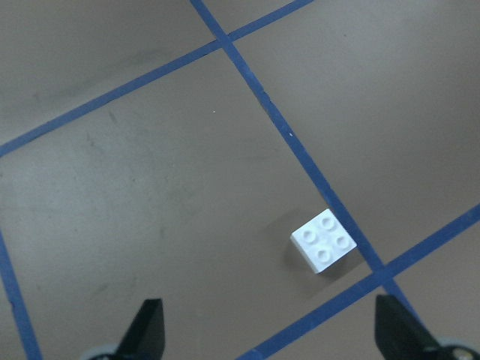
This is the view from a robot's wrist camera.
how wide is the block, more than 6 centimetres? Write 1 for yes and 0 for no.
0

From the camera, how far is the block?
~23.8 centimetres

